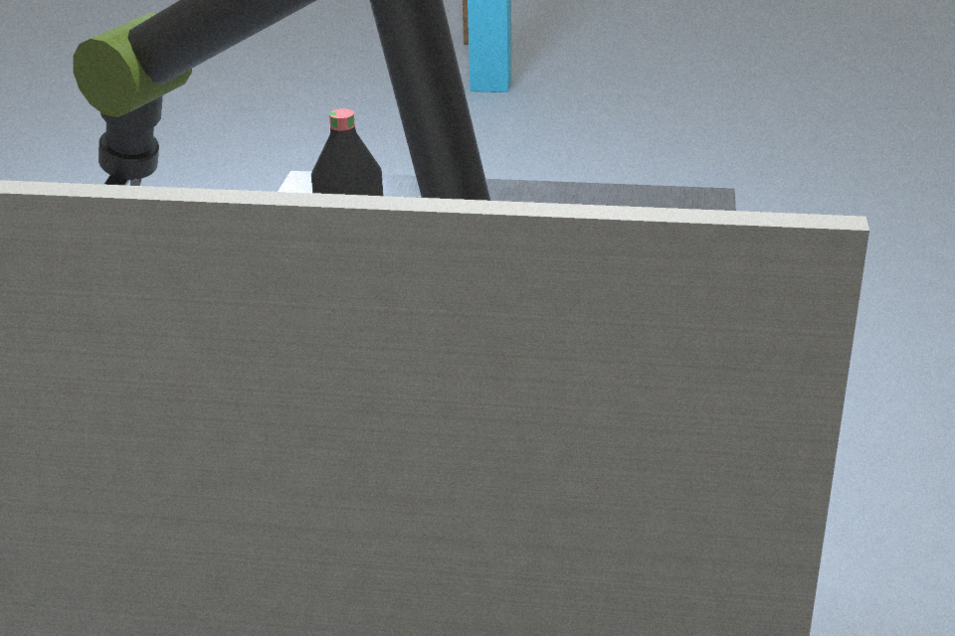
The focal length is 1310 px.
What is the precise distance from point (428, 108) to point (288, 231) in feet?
1.607

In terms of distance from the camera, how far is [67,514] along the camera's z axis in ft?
3.403

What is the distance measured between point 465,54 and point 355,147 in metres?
3.143

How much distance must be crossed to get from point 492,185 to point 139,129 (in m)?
0.719

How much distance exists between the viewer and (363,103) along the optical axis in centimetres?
426.3

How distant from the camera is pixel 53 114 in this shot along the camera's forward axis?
4241mm

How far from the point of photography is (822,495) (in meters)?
0.925

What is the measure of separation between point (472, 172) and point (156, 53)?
38.7cm

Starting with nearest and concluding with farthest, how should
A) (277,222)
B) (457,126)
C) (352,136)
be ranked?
(277,222) < (457,126) < (352,136)

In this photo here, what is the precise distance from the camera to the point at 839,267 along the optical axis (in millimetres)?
832

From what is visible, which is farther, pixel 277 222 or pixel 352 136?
pixel 352 136

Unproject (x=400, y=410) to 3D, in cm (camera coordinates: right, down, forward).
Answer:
(-5.5, 6.7, 93.9)

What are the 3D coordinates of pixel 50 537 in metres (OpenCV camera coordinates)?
(-0.344, 0.176, 1.053)

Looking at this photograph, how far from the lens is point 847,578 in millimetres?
2294

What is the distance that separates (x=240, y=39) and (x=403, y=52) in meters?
0.217

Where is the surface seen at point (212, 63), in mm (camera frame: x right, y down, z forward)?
(-937, -902, 4626)

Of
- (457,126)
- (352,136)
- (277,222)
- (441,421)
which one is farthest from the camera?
(352,136)

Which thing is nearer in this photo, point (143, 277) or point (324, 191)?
point (143, 277)

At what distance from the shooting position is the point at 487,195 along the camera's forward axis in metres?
1.404

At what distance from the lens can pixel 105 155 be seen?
1.579 m

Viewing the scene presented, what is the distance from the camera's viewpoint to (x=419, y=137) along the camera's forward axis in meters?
1.351

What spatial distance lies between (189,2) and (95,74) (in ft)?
0.519
